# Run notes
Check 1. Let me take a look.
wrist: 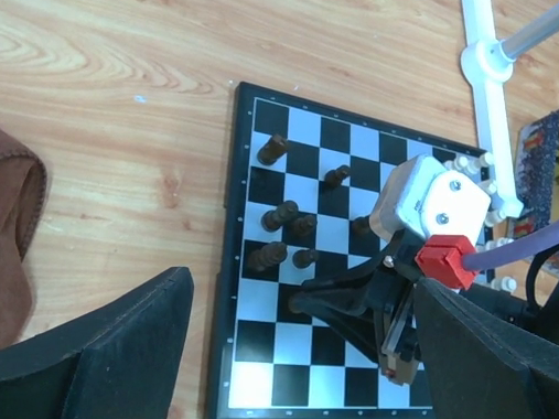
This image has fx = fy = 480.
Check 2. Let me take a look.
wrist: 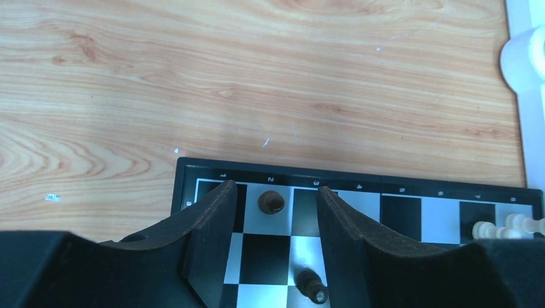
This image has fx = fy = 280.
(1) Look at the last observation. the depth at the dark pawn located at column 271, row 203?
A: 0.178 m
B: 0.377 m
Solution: A
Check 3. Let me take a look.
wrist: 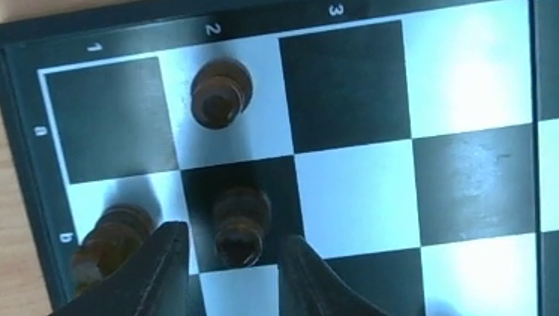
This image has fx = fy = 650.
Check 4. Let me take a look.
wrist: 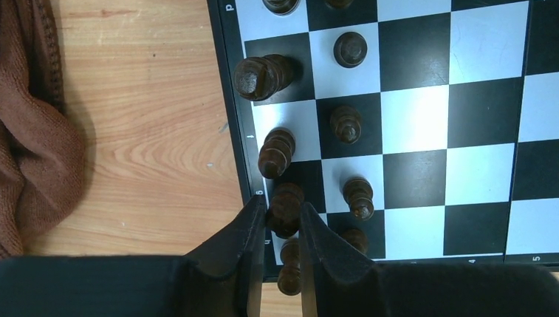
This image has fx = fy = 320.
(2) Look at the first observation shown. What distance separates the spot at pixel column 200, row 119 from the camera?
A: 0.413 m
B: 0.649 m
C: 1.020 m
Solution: A
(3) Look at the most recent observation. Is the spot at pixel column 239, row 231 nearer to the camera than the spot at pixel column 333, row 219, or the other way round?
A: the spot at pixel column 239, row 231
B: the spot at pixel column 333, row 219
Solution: A
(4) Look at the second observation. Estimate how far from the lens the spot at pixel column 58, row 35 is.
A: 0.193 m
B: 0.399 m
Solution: A
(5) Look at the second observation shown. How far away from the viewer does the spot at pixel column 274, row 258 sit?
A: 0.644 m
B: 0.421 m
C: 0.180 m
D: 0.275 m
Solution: C
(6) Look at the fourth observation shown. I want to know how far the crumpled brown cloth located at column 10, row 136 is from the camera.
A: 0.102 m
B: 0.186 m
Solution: B
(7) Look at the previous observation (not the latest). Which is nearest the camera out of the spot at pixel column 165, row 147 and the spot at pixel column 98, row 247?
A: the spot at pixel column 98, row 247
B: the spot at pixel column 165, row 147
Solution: A
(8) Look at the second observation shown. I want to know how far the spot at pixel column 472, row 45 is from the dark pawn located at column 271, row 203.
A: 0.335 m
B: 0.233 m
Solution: B
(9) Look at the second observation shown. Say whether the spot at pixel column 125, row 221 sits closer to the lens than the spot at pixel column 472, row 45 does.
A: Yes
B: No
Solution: A
